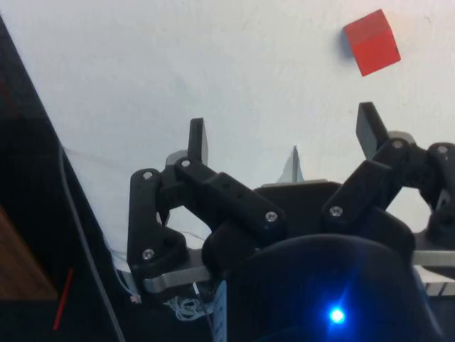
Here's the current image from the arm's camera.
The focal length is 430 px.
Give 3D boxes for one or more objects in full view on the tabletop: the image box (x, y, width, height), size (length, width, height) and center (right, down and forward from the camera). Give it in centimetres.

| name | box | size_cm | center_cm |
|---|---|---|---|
| red cube | [344, 9, 57, 67] | [4.8, 4.7, 5.4] | [17.7, -16.1, 54.0] |

